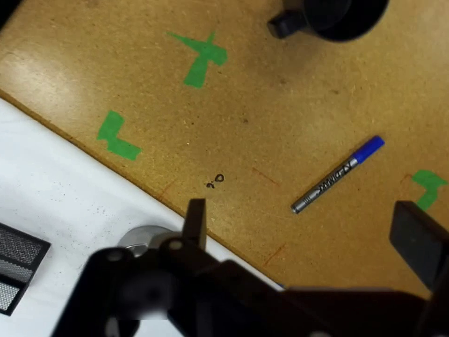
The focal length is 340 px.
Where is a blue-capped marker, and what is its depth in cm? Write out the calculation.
Pixel: (375, 143)
Endpoints: (293, 211), (381, 138)
Apparent size = √((381 − 293)² + (211 − 138)²) = 114 px
Real size ≈ 16.1 cm
Depth = focal length × real size / apparent size = 340 × 16.1 / 114 = 48.0 cm
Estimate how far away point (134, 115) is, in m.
0.447
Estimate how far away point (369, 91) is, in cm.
45.8
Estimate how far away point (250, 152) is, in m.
0.481
